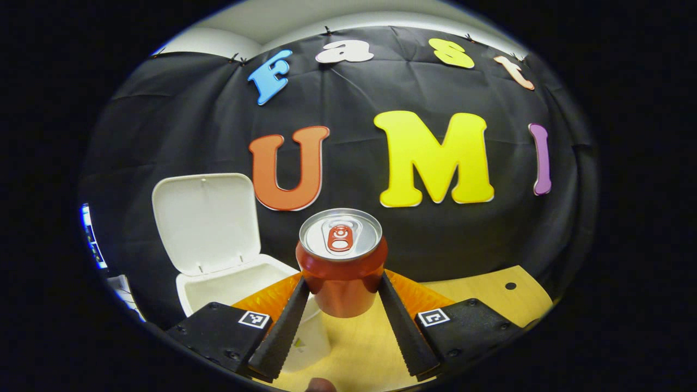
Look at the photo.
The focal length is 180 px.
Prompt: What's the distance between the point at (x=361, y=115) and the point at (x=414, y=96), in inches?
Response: Approximately 7.2 inches

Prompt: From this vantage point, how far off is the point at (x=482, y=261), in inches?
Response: Approximately 16.7 inches

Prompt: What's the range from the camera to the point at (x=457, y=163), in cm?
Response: Approximately 40.3 centimeters

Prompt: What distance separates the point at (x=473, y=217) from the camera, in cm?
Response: Approximately 40.3 centimeters

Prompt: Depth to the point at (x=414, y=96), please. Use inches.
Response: Approximately 16.3 inches

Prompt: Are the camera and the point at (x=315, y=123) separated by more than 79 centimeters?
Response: No

